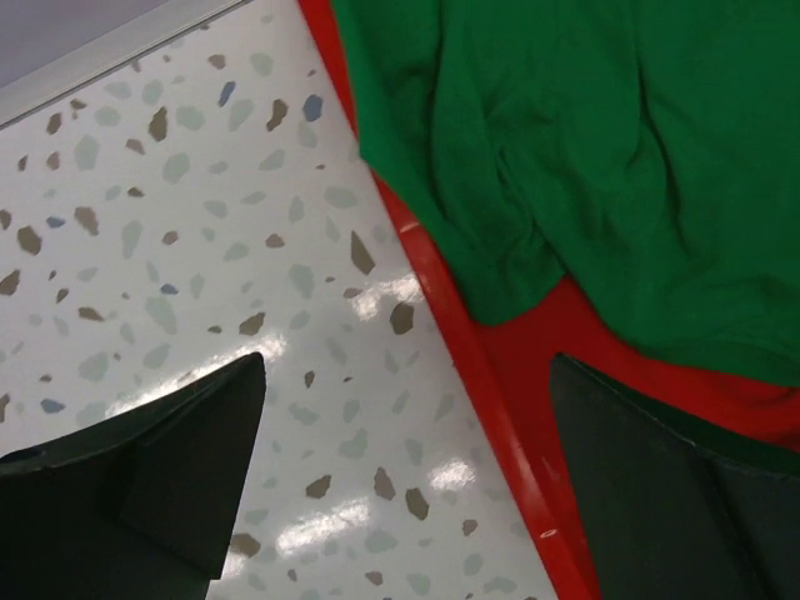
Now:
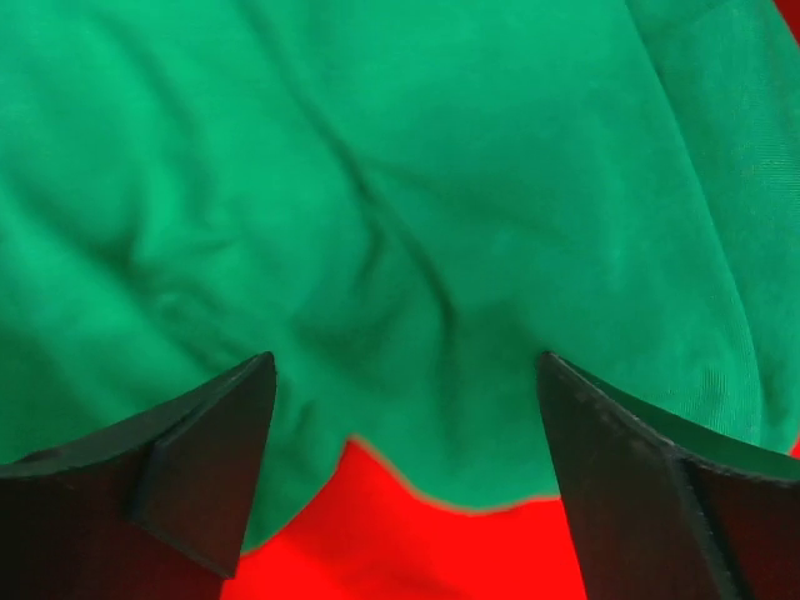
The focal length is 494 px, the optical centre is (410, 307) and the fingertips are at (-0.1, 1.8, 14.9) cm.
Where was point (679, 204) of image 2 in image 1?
out of view
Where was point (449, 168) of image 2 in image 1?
[703, 117]
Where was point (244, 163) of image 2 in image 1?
[581, 76]
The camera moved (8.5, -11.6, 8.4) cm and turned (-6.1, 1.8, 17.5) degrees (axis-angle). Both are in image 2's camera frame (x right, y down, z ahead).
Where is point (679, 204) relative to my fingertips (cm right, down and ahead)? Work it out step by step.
In image 1: out of view, so can't triangulate
Depth by eye ≈ 15.3 cm
Right of the camera = (x − centre x) × depth ÷ focal length = (679 − 410) × 15.3 ÷ 494 = 8.3 cm
Down from the camera = (y − centre y) × depth ÷ focal length = (204 − 307) × 15.3 ÷ 494 = -3.2 cm
From the fingertips = (right, down, depth) − fingertips = (8.3, -3.2, 15.3) − (-0.1, 1.8, 14.9) = (8.4, -5.0, 0.4) cm
Between the fingers? no
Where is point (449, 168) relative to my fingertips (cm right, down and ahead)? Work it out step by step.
In image 1: (703, 117)
Lens distortion: small
Without the rotation = (703, 117) rotated by (6.1, -1.8, -17.5) degrees = (618, -24)
Parallax in y = -24 − 168 = -192 px
Pixels from centre = -24 − 307 = -331 px
Depth = (focal length × move down − pixels from centre × move ahead) ÷ parallax = (494 × (-11.6) − (-331) × 8.4) ÷ (-192) = (-5730.4 − (-2780.4)) ÷ (-192) = -2950 ÷ (-192) = 15.4 cm
Right of the camera = (x − centre x) × depth ÷ focal length = (449 − 410) × 15.4 ÷ 494 = 1.2 cm
Down from the camera = (y − centre y) × depth ÷ focal length = (168 − 307) × 15.4 ÷ 494 = -4.3 cm
From the fingertips = (right, down, depth) − fingertips = (1.2, -4.3, 15.4) − (-0.1, 1.8, 14.9) = (1.3, -6.1, 0.5) cm
Between the fingers? no
